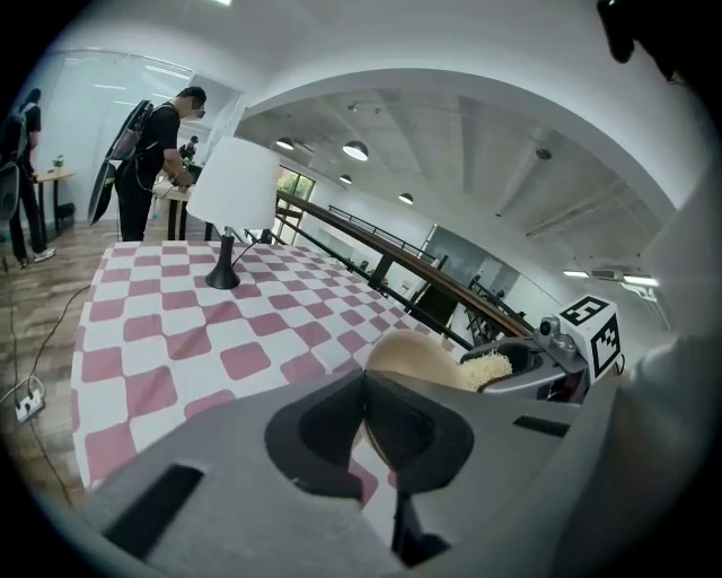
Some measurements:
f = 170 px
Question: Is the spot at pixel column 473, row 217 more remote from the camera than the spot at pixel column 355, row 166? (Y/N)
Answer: N

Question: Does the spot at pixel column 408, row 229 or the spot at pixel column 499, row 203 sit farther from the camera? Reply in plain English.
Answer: Depth comparison of the spot at pixel column 408, row 229 and the spot at pixel column 499, row 203: the farther is the spot at pixel column 408, row 229.

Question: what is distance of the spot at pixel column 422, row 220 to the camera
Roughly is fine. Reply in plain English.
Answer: The camera depth at the spot at pixel column 422, row 220 is 642 cm.

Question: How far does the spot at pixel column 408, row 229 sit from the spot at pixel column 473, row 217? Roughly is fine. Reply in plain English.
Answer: As the crow flies, the spot at pixel column 473, row 217 to the spot at pixel column 408, row 229 is 257 cm.

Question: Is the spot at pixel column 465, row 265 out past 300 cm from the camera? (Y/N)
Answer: Y

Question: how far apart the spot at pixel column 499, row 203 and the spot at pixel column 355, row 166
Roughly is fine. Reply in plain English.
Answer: Measured point to point, the spot at pixel column 499, row 203 and the spot at pixel column 355, row 166 are 589 cm apart.

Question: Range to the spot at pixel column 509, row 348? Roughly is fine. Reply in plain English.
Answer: Along the camera's viewing axis, the spot at pixel column 509, row 348 is 17 cm out.

